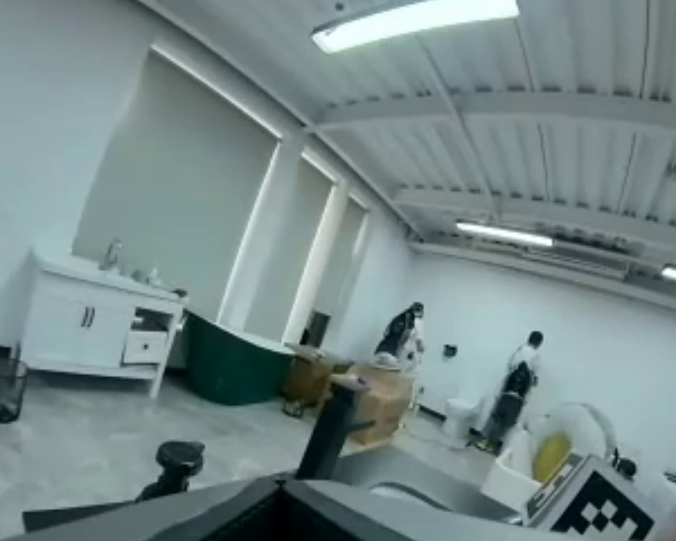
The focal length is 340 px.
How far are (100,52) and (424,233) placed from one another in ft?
15.693

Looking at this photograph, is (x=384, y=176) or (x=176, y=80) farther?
(x=384, y=176)

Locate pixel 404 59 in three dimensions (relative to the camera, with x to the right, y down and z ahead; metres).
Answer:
(0.522, -1.553, 2.358)

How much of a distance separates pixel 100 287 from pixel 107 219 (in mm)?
701

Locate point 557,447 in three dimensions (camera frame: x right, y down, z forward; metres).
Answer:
(1.439, 1.073, 1.856)

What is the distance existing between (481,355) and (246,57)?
4.536 metres

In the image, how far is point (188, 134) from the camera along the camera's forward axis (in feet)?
8.448

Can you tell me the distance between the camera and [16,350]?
1638 mm

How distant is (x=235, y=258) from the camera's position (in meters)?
3.229

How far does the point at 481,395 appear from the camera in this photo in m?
4.484

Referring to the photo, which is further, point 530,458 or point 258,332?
point 258,332

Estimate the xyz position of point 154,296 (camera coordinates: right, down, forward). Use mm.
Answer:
(-1214, 157, 2040)

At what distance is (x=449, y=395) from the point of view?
15.465ft

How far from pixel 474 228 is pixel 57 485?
14.987ft

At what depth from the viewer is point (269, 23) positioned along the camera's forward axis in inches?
89.64

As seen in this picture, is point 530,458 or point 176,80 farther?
point 176,80

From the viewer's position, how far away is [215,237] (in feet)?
9.850

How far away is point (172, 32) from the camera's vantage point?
88.16 inches

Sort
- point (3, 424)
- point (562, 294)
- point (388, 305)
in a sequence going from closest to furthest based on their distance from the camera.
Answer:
1. point (3, 424)
2. point (562, 294)
3. point (388, 305)

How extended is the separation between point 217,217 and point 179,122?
895 millimetres

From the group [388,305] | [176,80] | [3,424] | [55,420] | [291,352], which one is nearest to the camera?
[3,424]

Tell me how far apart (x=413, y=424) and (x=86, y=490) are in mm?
3885

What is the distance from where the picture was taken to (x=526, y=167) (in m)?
3.165
